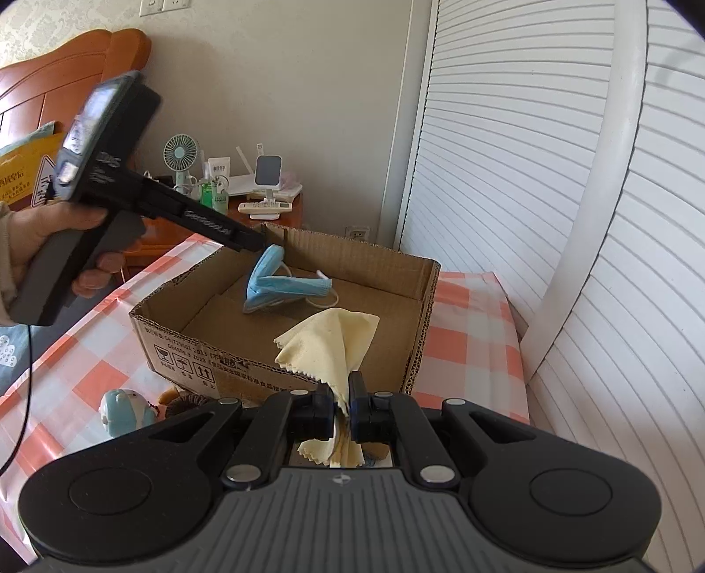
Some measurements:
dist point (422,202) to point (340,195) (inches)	11.4
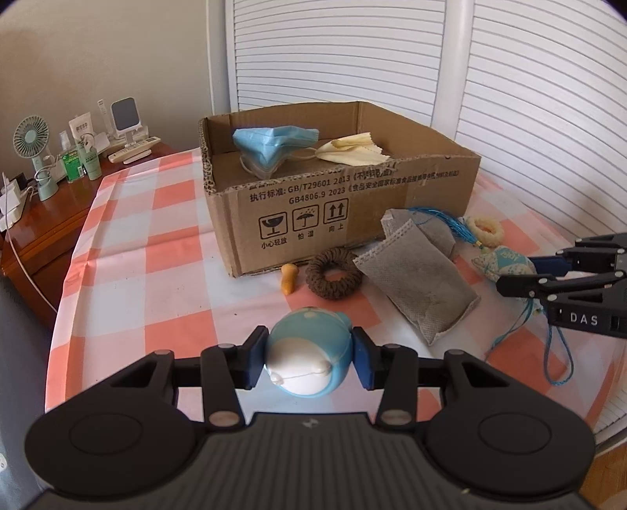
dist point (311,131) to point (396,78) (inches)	12.8
